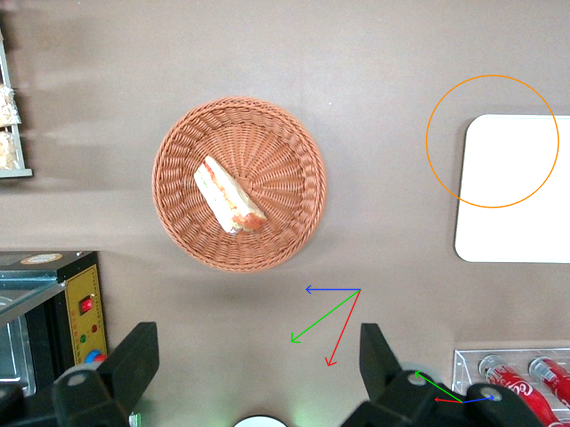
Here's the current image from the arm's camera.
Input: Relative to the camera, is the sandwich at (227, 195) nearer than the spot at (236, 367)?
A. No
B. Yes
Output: B. Yes
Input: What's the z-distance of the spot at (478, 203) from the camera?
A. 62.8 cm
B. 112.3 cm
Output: A. 62.8 cm
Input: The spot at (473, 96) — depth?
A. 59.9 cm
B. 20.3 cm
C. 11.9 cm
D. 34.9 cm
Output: A. 59.9 cm
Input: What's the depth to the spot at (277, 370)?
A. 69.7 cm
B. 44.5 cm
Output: A. 69.7 cm
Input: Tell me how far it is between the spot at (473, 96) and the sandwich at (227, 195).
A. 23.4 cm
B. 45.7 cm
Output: B. 45.7 cm
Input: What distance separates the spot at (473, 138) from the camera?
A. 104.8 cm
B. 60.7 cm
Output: B. 60.7 cm
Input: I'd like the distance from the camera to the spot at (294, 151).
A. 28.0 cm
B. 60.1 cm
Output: B. 60.1 cm
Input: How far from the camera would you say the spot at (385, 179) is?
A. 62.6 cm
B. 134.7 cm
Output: A. 62.6 cm
